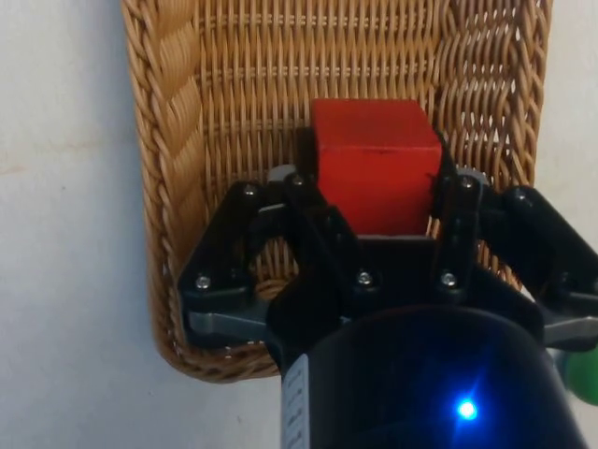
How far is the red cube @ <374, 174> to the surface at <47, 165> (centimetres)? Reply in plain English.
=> It comes to 17.8 cm.
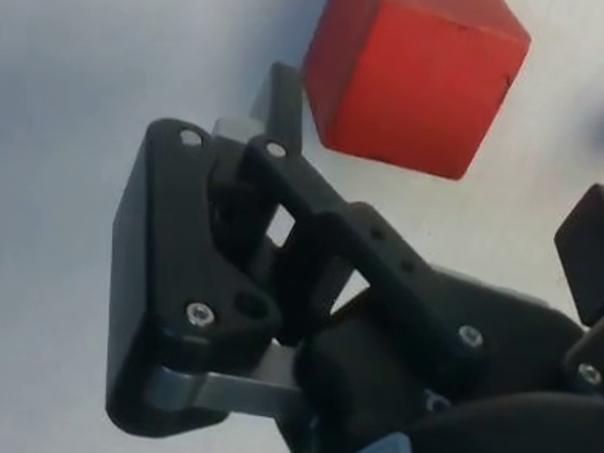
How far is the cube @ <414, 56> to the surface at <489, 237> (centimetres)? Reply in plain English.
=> It comes to 12.8 cm.
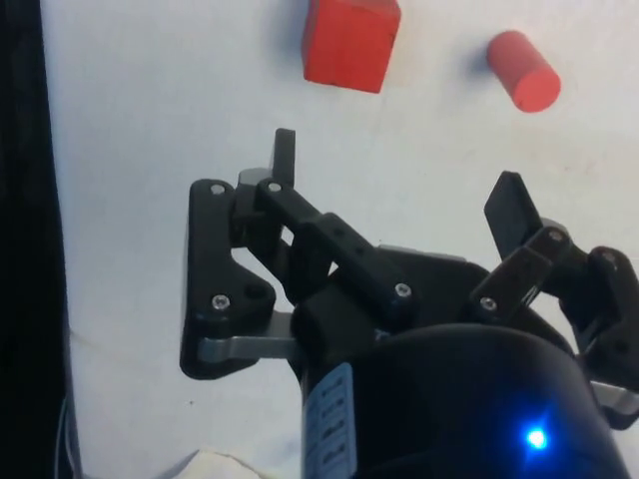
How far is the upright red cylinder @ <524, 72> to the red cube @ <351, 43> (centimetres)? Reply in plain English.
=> It comes to 10.5 cm.
